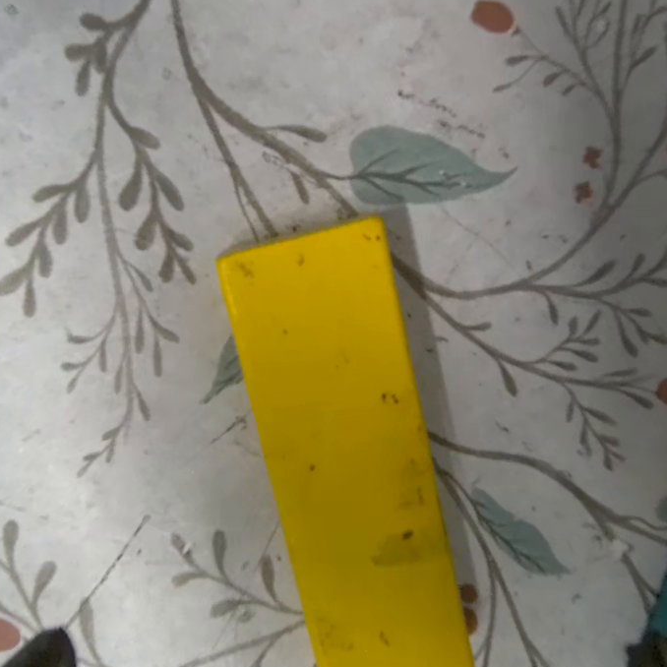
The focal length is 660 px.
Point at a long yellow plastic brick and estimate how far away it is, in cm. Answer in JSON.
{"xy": [311, 293], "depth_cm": 11.4}
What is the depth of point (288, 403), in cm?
11.6
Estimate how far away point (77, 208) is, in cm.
12.0
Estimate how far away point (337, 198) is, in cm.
12.7
